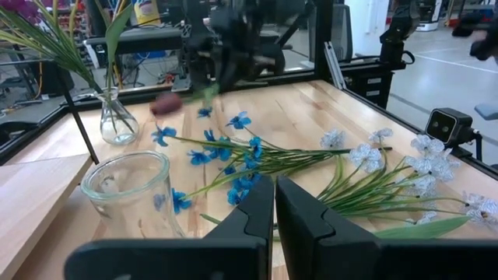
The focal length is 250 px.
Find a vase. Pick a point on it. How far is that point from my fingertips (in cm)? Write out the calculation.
Where the fingertips would meet: pixel (274, 186), depth ≈ 11.0 cm
Vase: pixel (120, 128), depth ≈ 50.0 cm
Forward = object depth - fingertip depth = 50.0 - 11.0 = 39.0 cm
Right of the fingertips ≈ -27.1 cm
Down from the fingertips ≈ -4.6 cm
Total distance = √(forward² + right² + down²) = √(39.0² + (-27.1)² + (-4.6)²) = 47.7 cm
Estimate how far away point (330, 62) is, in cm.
77.1
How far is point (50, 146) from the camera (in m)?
0.55
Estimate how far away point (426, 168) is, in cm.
29.7
